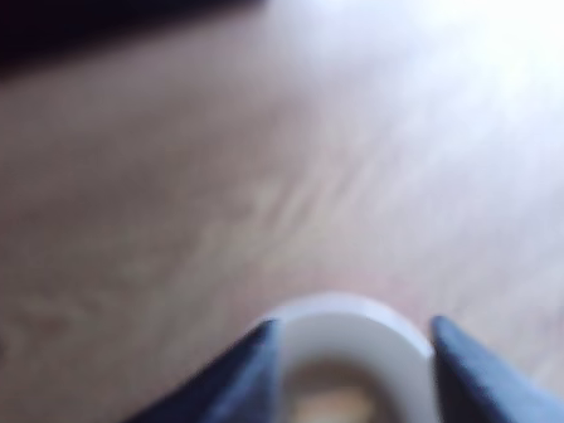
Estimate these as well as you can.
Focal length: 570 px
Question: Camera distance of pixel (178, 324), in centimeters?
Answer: 30.5 centimeters

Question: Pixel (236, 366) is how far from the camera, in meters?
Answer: 0.107 meters

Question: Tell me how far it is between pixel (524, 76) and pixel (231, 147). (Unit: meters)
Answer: 0.208 meters

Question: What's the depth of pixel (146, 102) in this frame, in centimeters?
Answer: 38.6 centimeters

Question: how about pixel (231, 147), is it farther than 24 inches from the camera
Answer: no

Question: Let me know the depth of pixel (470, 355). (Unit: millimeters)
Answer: 105 millimeters

